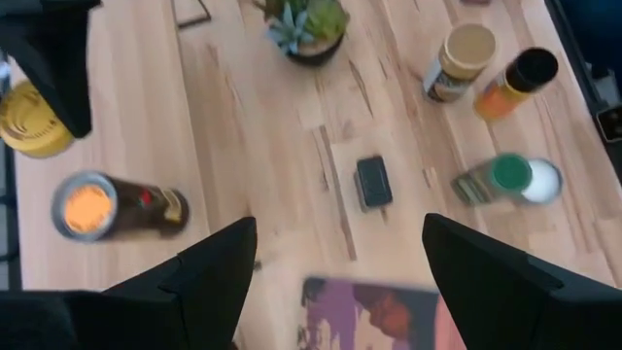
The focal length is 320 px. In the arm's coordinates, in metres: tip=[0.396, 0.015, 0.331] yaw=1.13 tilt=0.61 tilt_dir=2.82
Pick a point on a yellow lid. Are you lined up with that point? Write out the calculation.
Yellow lid: pixel (89, 202)
Where the gripper would land if it went straight down: (342, 253)
Offset right in the picture: about -0.167 m
Offset up in the picture: about 0.028 m
Picture right, in the arm's axes = (cos(yaw), sin(yaw)) = (cos(1.13), sin(1.13)) = (0.427, 0.904)
Picture up, in the arm's axes = (-sin(yaw), cos(yaw)) = (-0.904, 0.427)
Move = offset right * picture right + offset up * picture up = -0.167 * (0.427, 0.904) + 0.028 * (-0.904, 0.427) = (-0.097, -0.139) m
Goal = tip + move = (0.396, 0.015) + (-0.097, -0.139) = (0.299, -0.124) m
Length of the move = sqrt((-0.097)^2 + (-0.139)^2) = 0.169 m
Lined up (within 0.02 m)? 0.169 >= 0.02, so no
